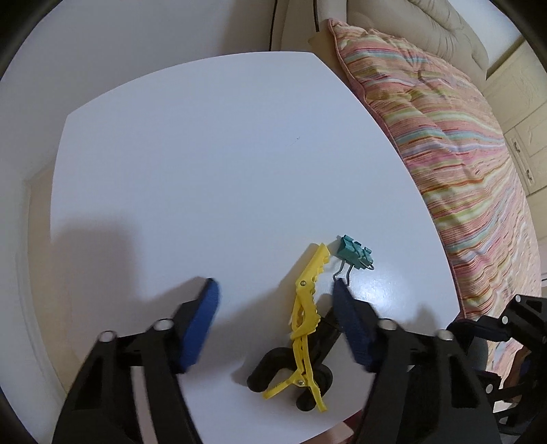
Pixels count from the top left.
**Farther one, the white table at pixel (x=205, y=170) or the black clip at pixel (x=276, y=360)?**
the white table

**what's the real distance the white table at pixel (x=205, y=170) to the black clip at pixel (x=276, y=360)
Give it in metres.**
about 0.133 meters

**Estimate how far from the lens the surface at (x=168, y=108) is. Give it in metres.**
about 0.150 meters

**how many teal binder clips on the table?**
There is one teal binder clip.

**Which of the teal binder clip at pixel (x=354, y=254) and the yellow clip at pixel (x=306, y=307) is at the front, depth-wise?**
the yellow clip

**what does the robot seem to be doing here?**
It looks like it's reaching down to pick up one of the small items on the white table.

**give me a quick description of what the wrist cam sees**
A black gripper hovers over a white tabletop with a yellow clip-like item, a small teal binder clip and a black object with rounded ends between its fingers, and a striped multicolored fabric lies off to the right.

